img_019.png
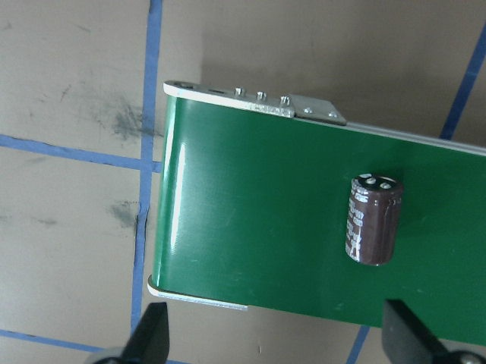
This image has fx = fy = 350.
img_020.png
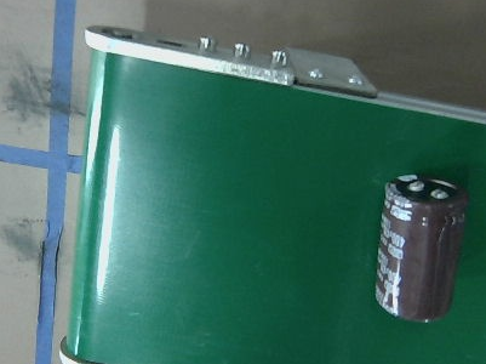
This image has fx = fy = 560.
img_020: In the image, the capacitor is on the right.
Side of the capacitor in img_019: right.
